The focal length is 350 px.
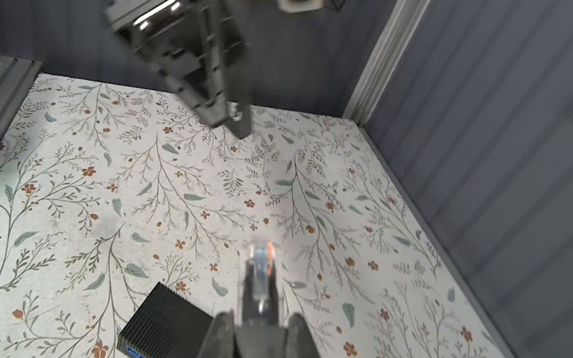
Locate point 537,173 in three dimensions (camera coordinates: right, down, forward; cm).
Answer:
(36.6, -1.3, 54.7)

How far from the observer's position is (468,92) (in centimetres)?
65.4

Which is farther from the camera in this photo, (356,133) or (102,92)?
(356,133)

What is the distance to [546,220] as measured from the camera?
0.538m

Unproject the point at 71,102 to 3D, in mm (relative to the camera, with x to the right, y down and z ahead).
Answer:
(-389, -131, 596)

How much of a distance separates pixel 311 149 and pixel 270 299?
66.4 cm

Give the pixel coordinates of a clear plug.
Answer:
(259, 266)

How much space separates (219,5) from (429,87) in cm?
64.3

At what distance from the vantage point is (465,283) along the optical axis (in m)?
0.625

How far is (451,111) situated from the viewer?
2.251 ft

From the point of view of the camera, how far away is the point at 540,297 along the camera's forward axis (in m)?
0.547

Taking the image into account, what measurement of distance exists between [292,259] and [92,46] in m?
0.548

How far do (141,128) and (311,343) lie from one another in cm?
60.1

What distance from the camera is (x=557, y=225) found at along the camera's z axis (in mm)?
526

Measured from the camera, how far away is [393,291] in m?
0.556

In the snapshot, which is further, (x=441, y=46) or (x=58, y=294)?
(x=441, y=46)

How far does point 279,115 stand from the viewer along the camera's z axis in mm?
798

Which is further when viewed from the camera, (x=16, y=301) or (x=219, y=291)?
(x=219, y=291)
